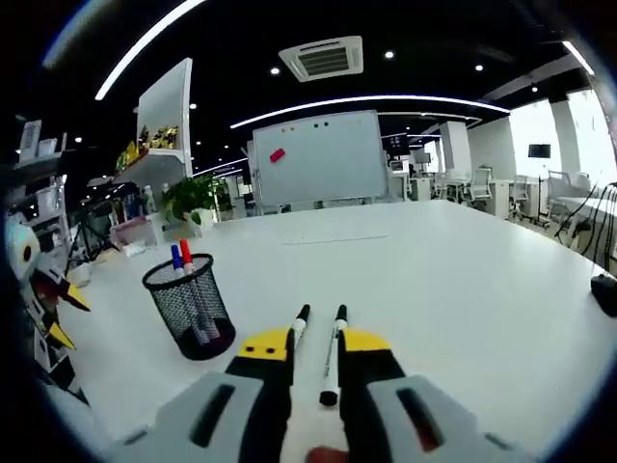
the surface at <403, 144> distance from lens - 111 inches
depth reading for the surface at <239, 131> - 182 inches
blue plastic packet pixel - No blue plastic packet visible
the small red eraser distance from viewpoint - 52 inches
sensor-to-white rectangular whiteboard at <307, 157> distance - 51 inches
